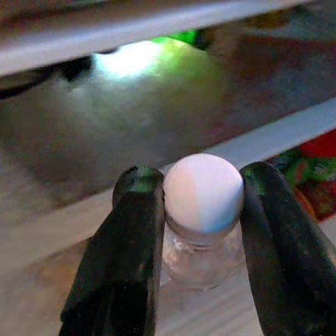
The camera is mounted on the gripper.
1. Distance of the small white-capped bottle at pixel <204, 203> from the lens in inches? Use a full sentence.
The small white-capped bottle at pixel <204, 203> has a depth from the camera of 3.3 inches.
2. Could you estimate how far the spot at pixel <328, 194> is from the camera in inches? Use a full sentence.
The depth at the spot at pixel <328, 194> is 17.1 inches.
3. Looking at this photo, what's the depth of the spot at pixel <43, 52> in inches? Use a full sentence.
Relative to the camera, the spot at pixel <43, 52> sits at a depth of 3.8 inches.
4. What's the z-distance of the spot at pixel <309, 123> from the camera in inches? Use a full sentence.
The z-distance from the camera to the spot at pixel <309, 123> is 12.4 inches.
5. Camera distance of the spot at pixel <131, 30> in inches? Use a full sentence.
The spot at pixel <131, 30> sits 4.0 inches from the camera.
